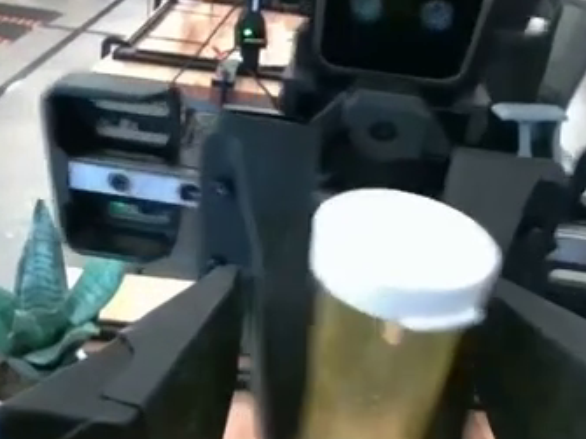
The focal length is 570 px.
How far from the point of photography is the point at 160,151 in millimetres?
164

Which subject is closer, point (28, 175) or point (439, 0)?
point (439, 0)

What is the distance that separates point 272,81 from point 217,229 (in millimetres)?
1548

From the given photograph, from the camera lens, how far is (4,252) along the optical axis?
2.174 meters

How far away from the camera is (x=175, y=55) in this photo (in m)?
1.702

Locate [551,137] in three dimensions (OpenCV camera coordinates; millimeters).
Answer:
(81, -26, 174)

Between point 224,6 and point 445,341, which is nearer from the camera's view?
point 445,341

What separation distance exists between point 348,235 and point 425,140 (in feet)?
0.293

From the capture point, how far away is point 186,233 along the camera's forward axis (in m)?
0.171

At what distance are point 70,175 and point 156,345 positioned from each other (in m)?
0.108

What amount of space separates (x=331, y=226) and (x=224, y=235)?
0.187ft

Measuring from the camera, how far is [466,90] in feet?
0.547

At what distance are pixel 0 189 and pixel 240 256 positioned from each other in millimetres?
2723

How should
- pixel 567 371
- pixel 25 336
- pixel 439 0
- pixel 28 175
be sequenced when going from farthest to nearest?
pixel 28 175 > pixel 25 336 > pixel 439 0 > pixel 567 371

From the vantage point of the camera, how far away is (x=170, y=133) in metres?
0.159

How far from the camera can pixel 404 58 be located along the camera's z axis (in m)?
0.162

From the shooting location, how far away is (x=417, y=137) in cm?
16.5

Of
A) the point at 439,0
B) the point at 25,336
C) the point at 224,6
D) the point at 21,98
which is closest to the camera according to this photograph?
the point at 439,0

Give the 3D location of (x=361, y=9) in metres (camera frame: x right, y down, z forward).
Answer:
(0.019, -0.058, 0.154)

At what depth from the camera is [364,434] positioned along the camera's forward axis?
0.090 m

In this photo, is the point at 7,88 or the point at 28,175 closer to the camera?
the point at 28,175

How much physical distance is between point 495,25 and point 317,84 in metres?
0.053

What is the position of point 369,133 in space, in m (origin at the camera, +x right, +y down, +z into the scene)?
(0.023, -0.026, 0.167)
